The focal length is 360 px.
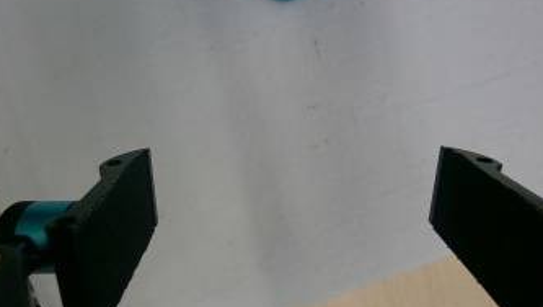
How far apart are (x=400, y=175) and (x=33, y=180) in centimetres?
25.4

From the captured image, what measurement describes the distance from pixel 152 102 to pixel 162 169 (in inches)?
1.78

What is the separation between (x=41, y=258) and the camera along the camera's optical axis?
69mm

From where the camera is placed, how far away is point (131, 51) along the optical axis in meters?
0.225

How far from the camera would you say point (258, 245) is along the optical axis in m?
0.255

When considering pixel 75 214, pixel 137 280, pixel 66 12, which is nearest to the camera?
pixel 75 214

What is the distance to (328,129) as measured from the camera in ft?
0.824

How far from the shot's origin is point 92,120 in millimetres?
227

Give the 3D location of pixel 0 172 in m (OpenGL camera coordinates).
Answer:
(-0.177, -0.012, -0.223)

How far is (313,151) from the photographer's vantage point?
9.90 inches

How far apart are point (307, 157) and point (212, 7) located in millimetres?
120

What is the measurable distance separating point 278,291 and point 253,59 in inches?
6.54

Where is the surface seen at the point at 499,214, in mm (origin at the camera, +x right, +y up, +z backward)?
(52, -14, -82)

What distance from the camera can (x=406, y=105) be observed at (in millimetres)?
257

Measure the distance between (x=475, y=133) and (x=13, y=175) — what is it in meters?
0.324

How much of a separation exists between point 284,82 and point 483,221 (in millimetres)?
173

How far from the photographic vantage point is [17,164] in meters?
0.224

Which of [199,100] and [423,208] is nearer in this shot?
[199,100]

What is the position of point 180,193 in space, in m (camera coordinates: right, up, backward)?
(-0.063, -0.027, -0.242)

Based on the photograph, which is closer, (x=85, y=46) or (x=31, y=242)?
(x=31, y=242)

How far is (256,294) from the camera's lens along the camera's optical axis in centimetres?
25.9

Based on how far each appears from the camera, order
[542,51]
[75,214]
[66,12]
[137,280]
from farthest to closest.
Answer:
[542,51]
[137,280]
[66,12]
[75,214]

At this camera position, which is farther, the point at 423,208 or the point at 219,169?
the point at 423,208
